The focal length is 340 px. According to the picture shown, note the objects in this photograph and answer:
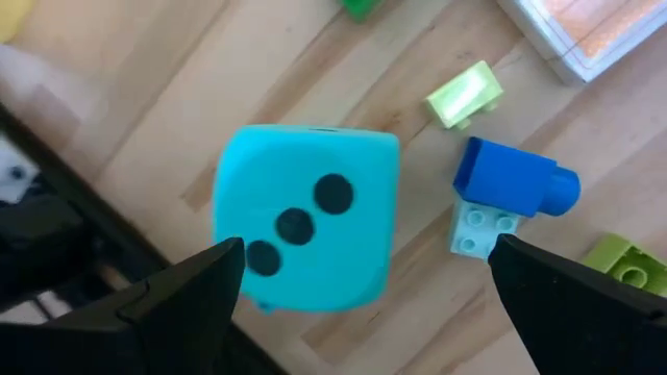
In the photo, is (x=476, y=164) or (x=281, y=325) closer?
(x=476, y=164)

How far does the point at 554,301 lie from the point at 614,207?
0.536 feet

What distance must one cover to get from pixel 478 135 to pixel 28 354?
8.11 inches

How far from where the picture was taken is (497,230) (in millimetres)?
187

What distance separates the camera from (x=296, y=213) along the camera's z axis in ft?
0.46

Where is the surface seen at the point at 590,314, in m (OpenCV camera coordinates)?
(0.052, 0.025, 0.068)

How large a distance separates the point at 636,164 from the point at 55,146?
0.38 meters

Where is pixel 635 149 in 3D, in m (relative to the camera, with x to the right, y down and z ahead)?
(0.168, -0.023, 0.187)

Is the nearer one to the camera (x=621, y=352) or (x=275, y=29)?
(x=621, y=352)

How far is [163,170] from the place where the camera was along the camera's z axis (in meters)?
0.24

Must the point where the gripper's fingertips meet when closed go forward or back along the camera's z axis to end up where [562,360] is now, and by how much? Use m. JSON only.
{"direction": "back", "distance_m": 0.033}

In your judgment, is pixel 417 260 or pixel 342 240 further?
pixel 417 260

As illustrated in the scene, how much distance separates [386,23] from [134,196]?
20.9cm

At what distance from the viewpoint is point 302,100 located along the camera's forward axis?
0.690 feet

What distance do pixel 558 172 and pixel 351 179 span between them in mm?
117

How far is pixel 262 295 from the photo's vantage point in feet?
0.50

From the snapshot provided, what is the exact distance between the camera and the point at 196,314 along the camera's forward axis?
0.257 feet

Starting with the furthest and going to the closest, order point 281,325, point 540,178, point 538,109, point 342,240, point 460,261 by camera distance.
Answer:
point 281,325, point 460,261, point 538,109, point 540,178, point 342,240

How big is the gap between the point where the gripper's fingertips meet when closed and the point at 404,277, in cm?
12.7

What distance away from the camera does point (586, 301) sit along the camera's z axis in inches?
2.72

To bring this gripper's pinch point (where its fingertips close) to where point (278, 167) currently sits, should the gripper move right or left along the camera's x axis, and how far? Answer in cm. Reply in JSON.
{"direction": "left", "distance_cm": 3.4}

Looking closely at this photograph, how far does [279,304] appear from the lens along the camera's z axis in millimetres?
154

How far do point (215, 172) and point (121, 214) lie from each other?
0.282 ft

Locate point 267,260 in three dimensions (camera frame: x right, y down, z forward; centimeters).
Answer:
(-3.1, 3.1, 14.9)

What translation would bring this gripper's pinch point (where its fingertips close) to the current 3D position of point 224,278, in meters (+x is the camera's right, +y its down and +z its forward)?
(-0.041, 0.005, -0.017)

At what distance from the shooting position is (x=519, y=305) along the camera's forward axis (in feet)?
0.30

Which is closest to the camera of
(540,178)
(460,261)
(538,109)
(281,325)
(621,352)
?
(621,352)
